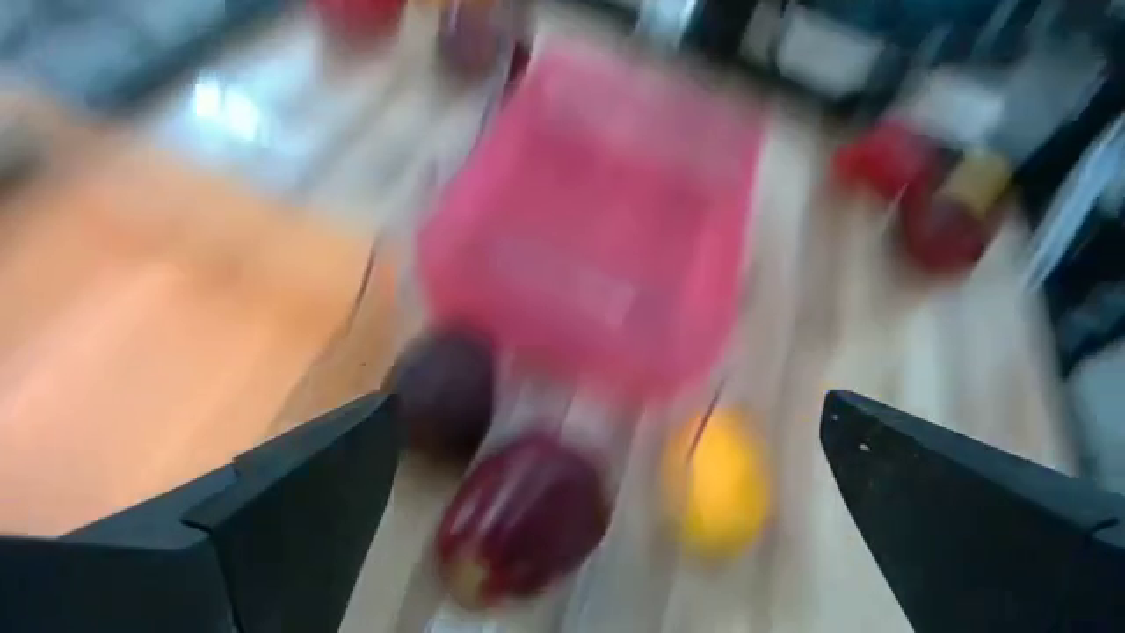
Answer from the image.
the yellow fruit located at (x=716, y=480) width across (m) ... 0.06
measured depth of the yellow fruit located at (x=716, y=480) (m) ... 0.30
